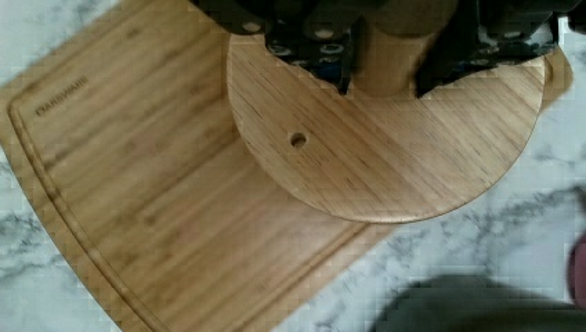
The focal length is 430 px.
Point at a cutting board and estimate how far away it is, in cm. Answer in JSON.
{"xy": [196, 249], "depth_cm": 33.2}
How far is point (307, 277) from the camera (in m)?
0.329
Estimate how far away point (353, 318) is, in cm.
34.1
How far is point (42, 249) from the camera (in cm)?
35.2
